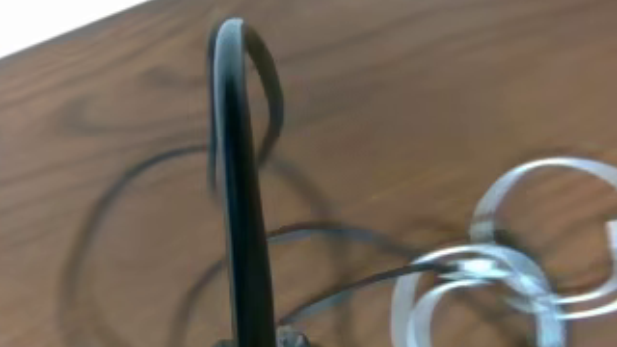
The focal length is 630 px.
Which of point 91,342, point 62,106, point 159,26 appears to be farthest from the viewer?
point 159,26

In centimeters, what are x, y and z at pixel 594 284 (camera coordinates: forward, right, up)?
(41.8, 18.1, -7.1)

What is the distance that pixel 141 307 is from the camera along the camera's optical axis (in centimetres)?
40.5

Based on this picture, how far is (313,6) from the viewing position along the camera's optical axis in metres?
0.505

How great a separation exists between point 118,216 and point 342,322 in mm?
170

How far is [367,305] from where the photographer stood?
16.12 inches

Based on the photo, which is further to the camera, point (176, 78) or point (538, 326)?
point (176, 78)

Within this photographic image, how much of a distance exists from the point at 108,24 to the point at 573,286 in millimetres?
392

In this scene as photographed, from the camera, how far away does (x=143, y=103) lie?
1.535ft

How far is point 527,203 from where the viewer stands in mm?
440

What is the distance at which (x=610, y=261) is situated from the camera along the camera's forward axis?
42.5cm

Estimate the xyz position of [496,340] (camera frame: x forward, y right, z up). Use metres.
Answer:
(0.402, 0.115, -0.104)

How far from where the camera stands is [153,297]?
40.8 cm

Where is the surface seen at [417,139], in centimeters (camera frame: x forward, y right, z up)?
(45.8, 7.6, 2.4)

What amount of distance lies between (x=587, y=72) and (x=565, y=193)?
10.1 centimetres

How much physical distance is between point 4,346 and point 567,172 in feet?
1.305

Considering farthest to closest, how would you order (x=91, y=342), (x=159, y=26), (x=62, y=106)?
1. (x=159, y=26)
2. (x=62, y=106)
3. (x=91, y=342)

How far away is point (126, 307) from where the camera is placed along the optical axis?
405 millimetres

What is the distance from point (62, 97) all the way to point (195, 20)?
0.401ft

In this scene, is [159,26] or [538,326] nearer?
[538,326]

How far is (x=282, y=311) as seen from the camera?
0.407 metres

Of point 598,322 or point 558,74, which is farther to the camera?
point 558,74

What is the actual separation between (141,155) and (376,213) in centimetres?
17.4
